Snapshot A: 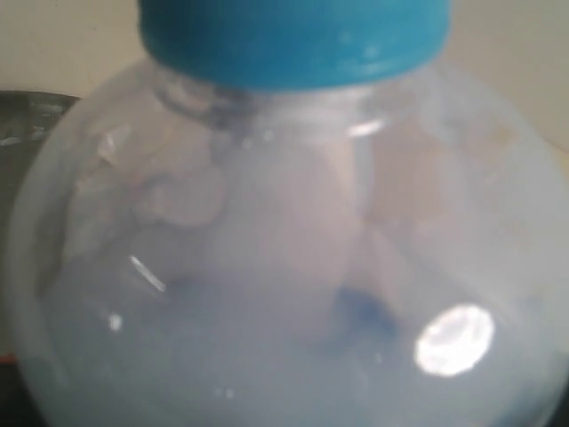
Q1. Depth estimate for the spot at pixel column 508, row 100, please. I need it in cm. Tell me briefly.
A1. I'd say 42.8 centimetres.

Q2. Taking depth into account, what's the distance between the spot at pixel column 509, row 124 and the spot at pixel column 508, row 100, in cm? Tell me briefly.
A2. My estimate is 2.7 centimetres.

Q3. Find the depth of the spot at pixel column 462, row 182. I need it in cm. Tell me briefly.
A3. Maybe 38.4 centimetres.

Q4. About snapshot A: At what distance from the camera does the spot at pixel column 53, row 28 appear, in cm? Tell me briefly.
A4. I'd say 39.8 centimetres.

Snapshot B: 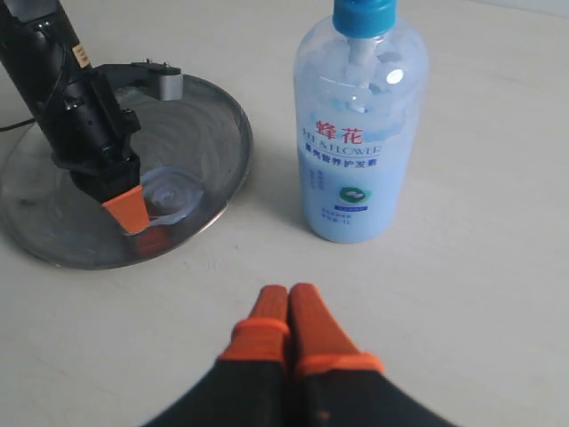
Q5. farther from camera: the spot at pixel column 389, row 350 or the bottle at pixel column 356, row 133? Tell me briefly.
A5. That would be the spot at pixel column 389, row 350.

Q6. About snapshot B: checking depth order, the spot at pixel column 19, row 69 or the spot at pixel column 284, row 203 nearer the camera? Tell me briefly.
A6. The spot at pixel column 19, row 69 is closer to the camera.

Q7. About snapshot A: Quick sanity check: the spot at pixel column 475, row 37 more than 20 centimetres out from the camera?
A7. yep

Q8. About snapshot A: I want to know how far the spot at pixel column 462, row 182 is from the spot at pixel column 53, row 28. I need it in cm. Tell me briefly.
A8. I'd say 38.9 centimetres.

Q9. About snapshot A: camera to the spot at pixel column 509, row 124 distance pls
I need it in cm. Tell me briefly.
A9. Its depth is about 44.1 centimetres.

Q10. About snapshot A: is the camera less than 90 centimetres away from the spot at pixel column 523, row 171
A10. yep

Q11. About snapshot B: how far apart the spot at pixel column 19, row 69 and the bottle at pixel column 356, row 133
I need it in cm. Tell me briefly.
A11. About 22.8 centimetres.

